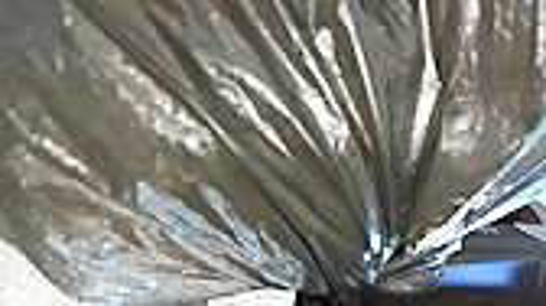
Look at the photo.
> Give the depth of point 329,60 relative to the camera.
11.9 cm
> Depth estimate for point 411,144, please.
12.4 cm
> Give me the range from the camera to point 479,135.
11.8 cm
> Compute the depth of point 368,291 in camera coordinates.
12.3 cm
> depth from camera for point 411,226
13.0 cm
